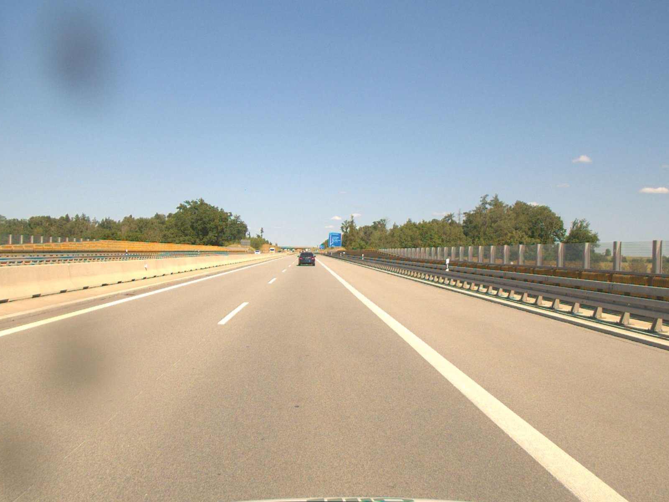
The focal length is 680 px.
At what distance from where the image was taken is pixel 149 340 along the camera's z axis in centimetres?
1132

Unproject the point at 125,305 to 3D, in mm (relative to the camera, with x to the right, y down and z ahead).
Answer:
(-5677, 1409, 18287)

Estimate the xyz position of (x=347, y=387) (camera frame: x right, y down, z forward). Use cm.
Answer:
(15, 148, 770)

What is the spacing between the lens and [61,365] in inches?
348

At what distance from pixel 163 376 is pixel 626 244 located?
13.6 m

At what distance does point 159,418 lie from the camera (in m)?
6.16

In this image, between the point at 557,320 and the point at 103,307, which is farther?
the point at 103,307

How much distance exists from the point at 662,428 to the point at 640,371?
3089 mm

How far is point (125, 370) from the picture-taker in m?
8.49

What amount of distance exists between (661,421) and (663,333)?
6.81 meters

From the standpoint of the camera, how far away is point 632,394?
7446mm

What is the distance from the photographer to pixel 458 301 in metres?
20.6

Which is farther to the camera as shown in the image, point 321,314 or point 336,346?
point 321,314

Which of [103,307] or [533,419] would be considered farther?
[103,307]

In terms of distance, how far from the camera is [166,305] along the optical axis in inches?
730

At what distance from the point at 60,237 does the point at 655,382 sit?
59.5 m

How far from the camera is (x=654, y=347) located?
1117cm

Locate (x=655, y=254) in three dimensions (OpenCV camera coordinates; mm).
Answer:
(7405, 83, 15678)

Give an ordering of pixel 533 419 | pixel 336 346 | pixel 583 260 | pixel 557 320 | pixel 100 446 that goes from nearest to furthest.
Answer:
pixel 100 446
pixel 533 419
pixel 336 346
pixel 557 320
pixel 583 260

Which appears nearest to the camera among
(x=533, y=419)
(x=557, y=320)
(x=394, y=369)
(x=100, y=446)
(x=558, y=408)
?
(x=100, y=446)

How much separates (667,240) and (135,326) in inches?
466

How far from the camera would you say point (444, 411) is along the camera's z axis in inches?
259

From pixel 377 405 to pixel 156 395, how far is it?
2.33 m
